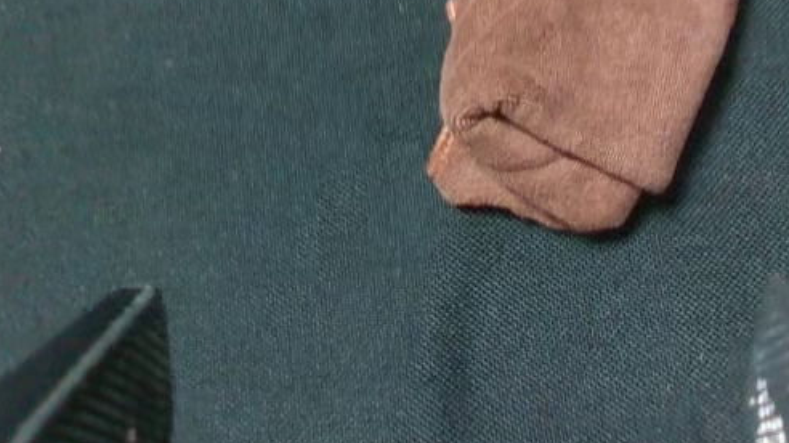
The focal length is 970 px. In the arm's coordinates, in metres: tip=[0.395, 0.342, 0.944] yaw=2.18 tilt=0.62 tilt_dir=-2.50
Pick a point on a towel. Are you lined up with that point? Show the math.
Towel: pixel (592, 8)
Going straight down, the gripper lands at: (456, 334)
Error right in the picture ≈ 0.046 m
Error up in the picture ≈ 0.104 m
Picture right, in the arm's axes = (cos(yaw), sin(yaw)) = (cos(2.18), sin(2.18)) = (-0.572, 0.820)
Picture up, in the arm's axes = (-sin(yaw), cos(yaw)) = (-0.820, -0.572)
Move = error right · picture right + error up · picture up = 0.046 · (-0.572, 0.820) + 0.104 · (-0.820, -0.572) = (-0.112, -0.022) m
Target = tip + move = (0.395, 0.342) + (-0.112, -0.022) = (0.283, 0.320) m
Distance to move = √((-0.112)² + (-0.022)²) = 0.114 m
Lined up (within 0.02 m)? 0.114 ≥ 0.02, so no
